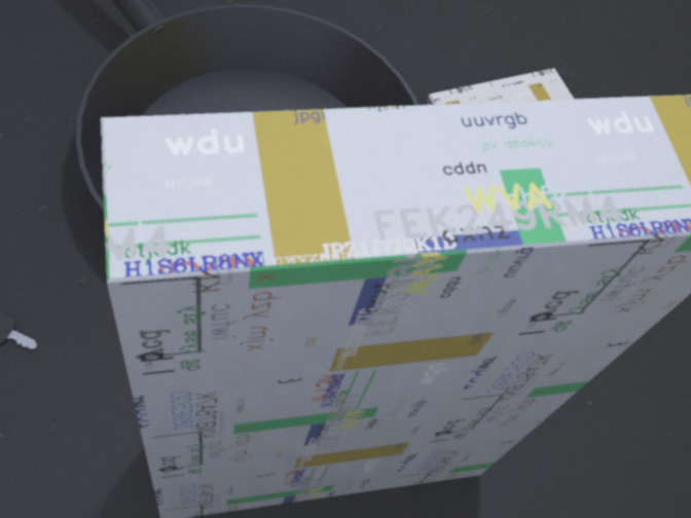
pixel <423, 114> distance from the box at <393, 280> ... 5.3cm
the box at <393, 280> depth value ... 22.6cm
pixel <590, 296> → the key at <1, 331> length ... 36.8cm
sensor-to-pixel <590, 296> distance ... 26.4cm
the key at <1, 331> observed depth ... 48.3cm
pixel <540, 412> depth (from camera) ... 38.3cm
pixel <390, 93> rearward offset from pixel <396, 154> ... 35.7cm
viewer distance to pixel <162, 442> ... 32.0cm
